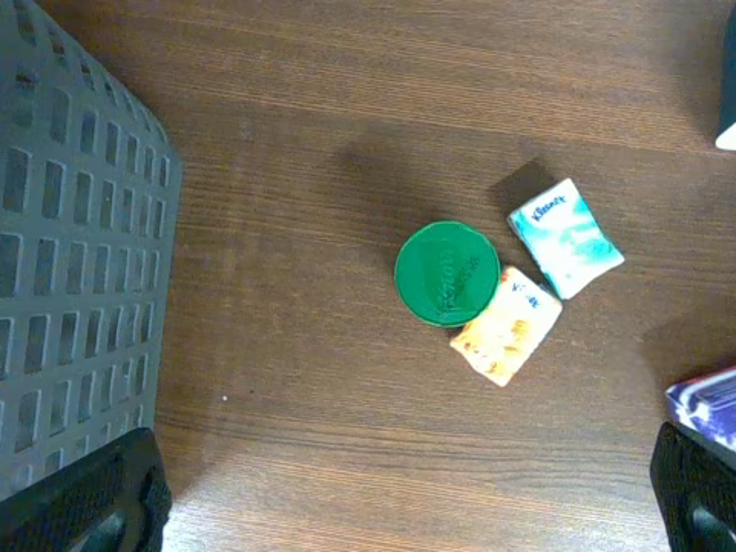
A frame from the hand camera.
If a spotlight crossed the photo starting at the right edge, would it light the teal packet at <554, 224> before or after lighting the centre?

before

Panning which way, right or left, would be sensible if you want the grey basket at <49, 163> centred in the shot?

left

